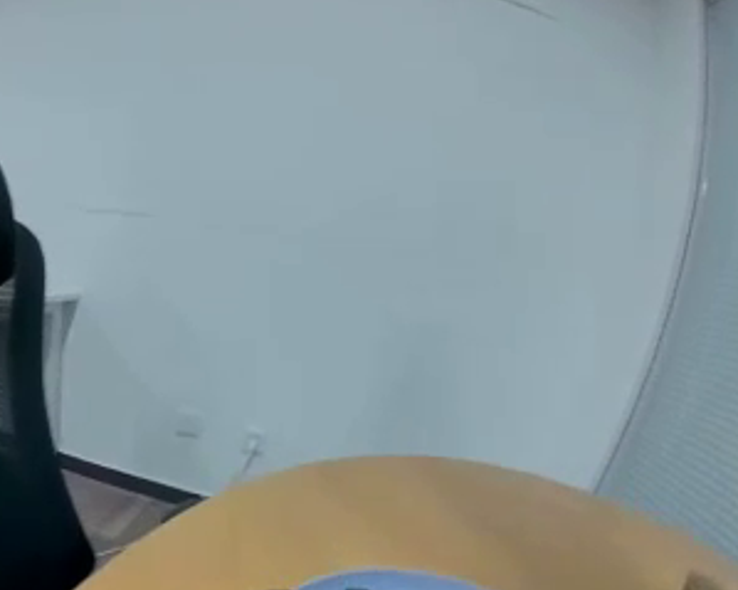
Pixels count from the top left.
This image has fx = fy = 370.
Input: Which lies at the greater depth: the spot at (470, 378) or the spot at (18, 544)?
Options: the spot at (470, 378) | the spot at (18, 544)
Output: the spot at (470, 378)
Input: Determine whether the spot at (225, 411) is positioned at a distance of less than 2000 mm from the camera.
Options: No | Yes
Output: Yes
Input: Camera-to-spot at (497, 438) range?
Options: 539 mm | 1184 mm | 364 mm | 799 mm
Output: 1184 mm
